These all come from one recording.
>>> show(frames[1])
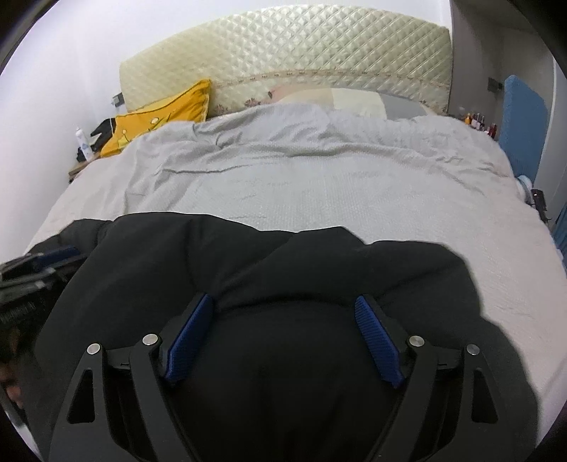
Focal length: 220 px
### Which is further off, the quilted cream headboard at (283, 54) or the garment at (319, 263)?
quilted cream headboard

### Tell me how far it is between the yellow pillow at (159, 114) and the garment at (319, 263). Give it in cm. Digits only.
106.1

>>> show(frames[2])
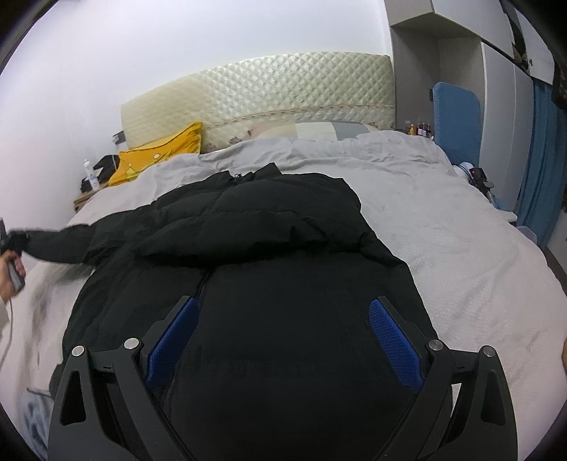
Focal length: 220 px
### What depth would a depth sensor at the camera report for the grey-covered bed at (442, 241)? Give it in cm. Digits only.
34.1

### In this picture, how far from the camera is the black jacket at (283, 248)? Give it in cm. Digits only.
31.5

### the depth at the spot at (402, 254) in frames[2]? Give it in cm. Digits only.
31.8

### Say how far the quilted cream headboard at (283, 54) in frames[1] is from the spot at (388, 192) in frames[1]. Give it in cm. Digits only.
81.4

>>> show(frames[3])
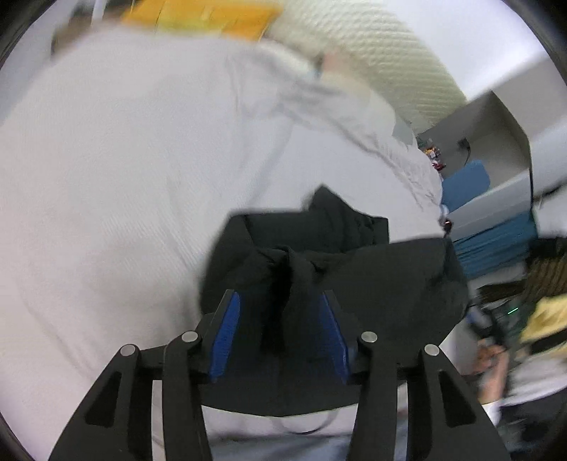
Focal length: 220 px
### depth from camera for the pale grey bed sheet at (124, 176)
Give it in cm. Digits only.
29.2

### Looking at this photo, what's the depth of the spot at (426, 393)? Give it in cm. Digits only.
4.6

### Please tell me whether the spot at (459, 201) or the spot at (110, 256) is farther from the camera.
spot at (459, 201)

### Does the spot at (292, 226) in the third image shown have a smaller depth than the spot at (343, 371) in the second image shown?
nope

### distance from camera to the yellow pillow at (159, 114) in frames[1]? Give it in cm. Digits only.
78.0

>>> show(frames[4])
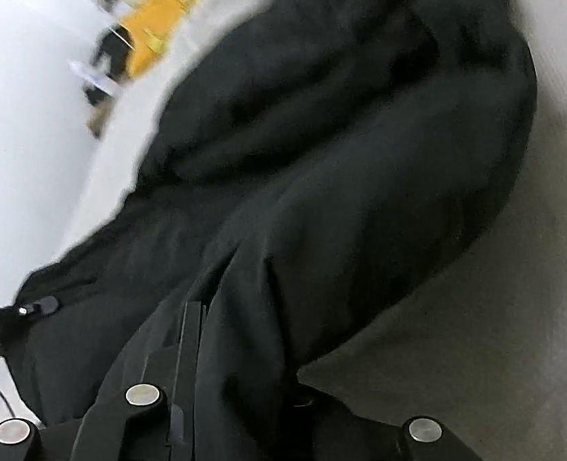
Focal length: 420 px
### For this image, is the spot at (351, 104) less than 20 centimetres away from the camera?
nope

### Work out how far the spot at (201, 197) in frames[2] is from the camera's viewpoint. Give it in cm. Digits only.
39.5

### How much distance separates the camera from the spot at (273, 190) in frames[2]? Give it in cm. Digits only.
35.7

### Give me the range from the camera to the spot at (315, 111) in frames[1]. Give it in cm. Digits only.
48.9

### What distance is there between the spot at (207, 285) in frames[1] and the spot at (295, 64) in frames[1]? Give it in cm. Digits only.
98.4

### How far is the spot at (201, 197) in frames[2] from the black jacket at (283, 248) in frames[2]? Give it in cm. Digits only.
19.8

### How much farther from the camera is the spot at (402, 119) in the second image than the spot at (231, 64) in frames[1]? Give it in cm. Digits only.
34.3

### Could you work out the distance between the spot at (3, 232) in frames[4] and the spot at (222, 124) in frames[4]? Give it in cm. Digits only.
138.5

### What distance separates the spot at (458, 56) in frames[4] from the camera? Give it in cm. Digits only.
25.8

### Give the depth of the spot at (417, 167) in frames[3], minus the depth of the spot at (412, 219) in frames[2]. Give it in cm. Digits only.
40.8

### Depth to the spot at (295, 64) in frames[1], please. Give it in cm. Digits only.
72.7

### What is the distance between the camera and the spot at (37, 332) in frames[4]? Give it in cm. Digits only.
36.4

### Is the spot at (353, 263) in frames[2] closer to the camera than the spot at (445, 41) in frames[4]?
nope

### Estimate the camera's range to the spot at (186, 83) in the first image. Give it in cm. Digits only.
79.8

